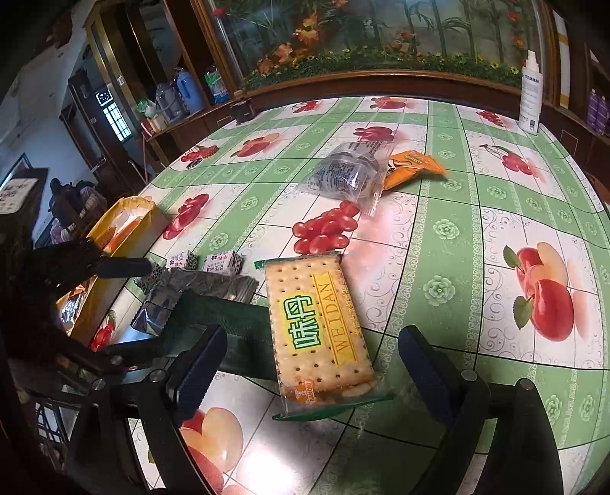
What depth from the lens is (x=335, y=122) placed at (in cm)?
35.9

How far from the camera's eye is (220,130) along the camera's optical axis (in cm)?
52.3

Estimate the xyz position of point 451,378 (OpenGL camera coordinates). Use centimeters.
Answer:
(5.0, -4.1, -6.5)

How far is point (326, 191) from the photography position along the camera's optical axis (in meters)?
0.208

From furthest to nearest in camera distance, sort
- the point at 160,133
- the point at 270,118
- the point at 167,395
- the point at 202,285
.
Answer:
the point at 160,133 > the point at 270,118 > the point at 202,285 > the point at 167,395

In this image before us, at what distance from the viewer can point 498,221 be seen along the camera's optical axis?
0.155 metres

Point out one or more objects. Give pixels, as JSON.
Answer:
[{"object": "silver pouch", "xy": [190, 289]}, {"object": "dark green packet", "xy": [225, 327]}, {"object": "clear bag", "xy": [347, 175]}]

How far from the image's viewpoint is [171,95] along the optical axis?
1132 millimetres

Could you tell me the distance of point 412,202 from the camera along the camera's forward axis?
0.194m

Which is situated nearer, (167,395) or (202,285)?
(167,395)

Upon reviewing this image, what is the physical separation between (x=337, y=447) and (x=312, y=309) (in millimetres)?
83

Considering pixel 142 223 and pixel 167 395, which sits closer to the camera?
pixel 167 395

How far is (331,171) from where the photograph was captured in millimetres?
191

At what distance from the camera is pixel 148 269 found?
170 mm

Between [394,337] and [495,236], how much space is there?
0.122 metres

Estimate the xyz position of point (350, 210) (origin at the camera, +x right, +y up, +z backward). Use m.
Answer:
(0.035, 0.046, -0.204)

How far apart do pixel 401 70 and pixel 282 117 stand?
0.800 metres

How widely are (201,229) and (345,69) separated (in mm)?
1157
